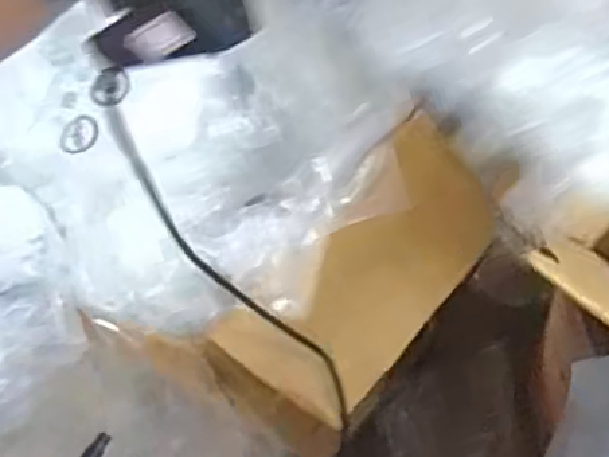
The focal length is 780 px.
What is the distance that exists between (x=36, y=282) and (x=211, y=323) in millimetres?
124

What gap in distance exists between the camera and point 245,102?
68.6 centimetres

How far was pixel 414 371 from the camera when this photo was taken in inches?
41.92

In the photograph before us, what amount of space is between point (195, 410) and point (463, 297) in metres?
0.392

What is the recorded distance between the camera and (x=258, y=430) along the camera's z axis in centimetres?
104.5

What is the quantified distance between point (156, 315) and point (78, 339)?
54mm

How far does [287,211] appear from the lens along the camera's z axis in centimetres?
56.6

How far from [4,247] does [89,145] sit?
127mm

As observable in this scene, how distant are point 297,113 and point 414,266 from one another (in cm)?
19.9

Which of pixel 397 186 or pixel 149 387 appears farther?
pixel 149 387

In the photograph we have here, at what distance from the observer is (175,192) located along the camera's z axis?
2.145ft

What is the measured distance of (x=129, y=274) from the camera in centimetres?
60.2

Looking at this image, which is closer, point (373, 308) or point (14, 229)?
point (14, 229)

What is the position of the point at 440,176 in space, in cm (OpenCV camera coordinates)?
(10.8, -4.1, 60.7)

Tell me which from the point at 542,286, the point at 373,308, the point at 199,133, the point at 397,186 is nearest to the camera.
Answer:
the point at 397,186

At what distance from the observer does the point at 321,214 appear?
54.8 centimetres

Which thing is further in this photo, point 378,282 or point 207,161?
point 207,161

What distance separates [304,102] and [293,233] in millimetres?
206

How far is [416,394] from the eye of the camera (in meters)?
1.050

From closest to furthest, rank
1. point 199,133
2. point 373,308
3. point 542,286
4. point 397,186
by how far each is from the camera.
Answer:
point 397,186, point 373,308, point 199,133, point 542,286

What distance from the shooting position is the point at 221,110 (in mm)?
677

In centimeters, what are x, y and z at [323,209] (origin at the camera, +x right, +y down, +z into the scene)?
(1.5, -1.4, 54.9)

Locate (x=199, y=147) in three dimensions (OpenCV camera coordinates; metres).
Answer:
(-0.086, -0.069, 0.671)
